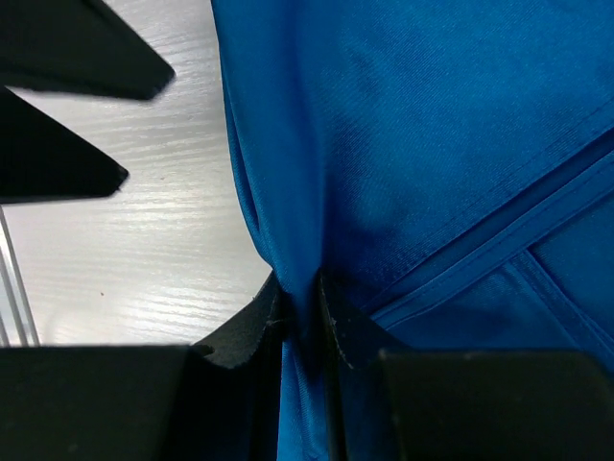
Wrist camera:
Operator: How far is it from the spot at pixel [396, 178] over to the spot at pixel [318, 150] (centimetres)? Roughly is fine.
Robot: 3cm.
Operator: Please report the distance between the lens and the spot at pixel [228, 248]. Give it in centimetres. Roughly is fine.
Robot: 17cm.
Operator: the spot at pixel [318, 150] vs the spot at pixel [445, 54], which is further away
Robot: The spot at pixel [318, 150].
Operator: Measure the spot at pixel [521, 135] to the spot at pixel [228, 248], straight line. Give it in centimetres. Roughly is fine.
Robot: 12cm.
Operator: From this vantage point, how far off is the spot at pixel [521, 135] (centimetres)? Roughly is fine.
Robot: 11cm.
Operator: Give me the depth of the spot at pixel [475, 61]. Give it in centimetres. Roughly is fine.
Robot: 11cm.
